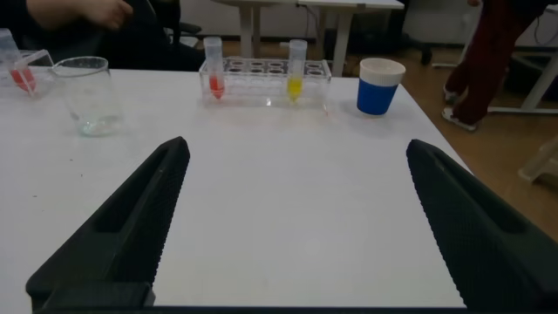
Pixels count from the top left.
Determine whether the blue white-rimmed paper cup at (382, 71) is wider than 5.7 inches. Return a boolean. False
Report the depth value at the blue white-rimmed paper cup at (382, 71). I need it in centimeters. Its depth is about 52.7 centimeters.
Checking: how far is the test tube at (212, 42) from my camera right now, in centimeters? Estimated at 48.9 centimeters.
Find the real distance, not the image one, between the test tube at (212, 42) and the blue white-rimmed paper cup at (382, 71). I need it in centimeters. 31.3 centimeters or so.
